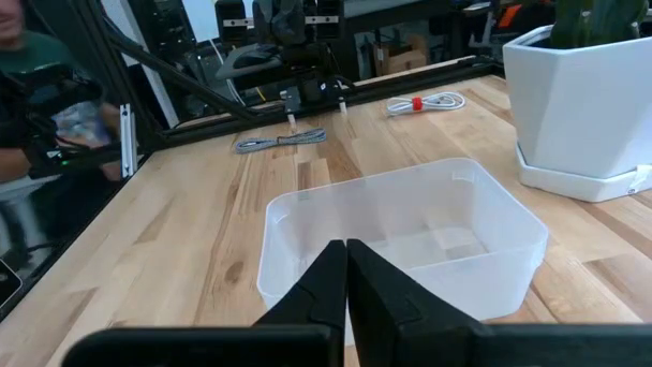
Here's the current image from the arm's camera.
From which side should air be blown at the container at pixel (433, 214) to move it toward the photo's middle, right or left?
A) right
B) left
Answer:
A) right
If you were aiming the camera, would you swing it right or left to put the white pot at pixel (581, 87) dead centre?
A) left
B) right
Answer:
B) right
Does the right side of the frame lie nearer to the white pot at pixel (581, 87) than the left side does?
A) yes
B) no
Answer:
A) yes
